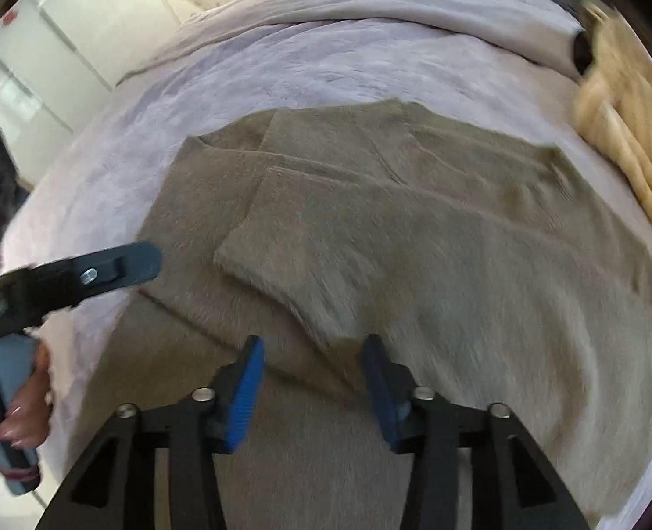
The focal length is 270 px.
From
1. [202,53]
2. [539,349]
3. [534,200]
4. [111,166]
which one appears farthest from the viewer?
[202,53]

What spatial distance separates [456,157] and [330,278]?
11.5 cm

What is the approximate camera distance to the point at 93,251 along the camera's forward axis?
0.221 meters

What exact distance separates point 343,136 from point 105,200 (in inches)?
11.52

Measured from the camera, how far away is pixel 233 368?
0.092m

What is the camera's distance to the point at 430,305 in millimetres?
121

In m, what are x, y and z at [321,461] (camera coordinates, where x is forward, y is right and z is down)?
(0.104, -0.001, 0.094)

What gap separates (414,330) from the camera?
0.119 m

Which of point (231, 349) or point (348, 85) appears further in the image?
point (348, 85)

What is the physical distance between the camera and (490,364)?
0.345 feet

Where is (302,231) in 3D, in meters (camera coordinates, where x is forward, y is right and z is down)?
(0.154, -0.013, -0.019)

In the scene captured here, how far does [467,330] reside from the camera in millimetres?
114

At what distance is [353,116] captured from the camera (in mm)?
187

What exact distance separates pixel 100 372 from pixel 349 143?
10.76 inches

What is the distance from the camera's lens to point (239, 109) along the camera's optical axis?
23.6 cm

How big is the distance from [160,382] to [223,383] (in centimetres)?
10.1

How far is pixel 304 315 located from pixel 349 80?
8.76 inches

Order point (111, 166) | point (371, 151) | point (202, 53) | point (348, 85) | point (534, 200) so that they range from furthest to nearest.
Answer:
1. point (202, 53)
2. point (111, 166)
3. point (348, 85)
4. point (371, 151)
5. point (534, 200)

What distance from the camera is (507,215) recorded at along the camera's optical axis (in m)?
0.130

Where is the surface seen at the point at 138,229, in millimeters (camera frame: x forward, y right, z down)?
(209, -176, -35)

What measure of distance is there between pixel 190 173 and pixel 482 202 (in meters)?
0.231

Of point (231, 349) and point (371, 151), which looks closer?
point (231, 349)

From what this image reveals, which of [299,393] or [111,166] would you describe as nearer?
[299,393]
